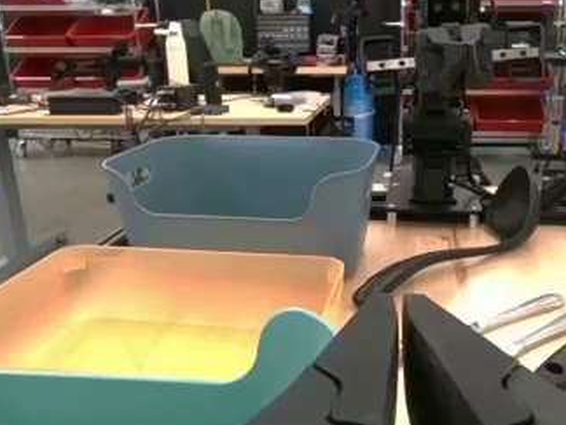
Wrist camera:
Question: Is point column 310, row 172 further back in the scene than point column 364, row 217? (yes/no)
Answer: yes

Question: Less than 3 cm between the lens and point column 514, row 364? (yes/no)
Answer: no

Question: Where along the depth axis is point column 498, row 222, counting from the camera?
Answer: The depth is 70.2 cm.

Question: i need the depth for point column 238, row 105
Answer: Somewhere near 249.9 cm.

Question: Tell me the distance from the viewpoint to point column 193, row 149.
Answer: About 72.5 cm.

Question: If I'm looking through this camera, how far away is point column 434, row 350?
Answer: Close to 7.7 cm.

